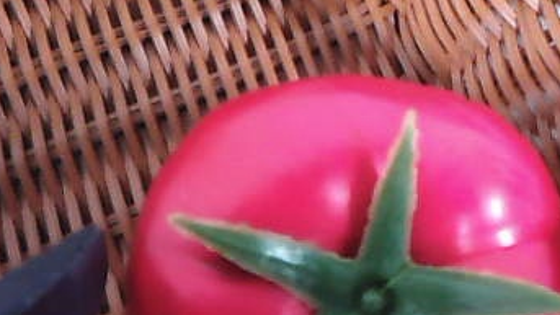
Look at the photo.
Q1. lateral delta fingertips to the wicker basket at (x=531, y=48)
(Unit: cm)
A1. Right: 3.7 centimetres

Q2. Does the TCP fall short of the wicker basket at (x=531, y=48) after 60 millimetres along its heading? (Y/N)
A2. N

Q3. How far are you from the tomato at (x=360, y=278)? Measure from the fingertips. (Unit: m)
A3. 0.012 metres

